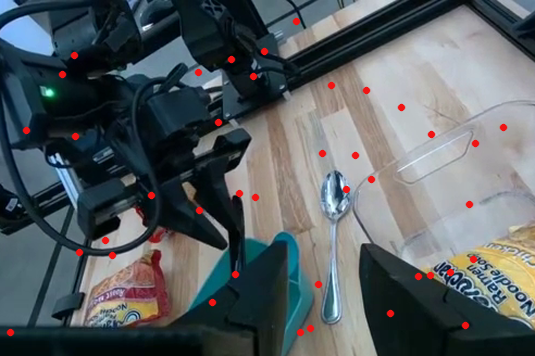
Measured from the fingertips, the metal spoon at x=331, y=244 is 30.1cm away.
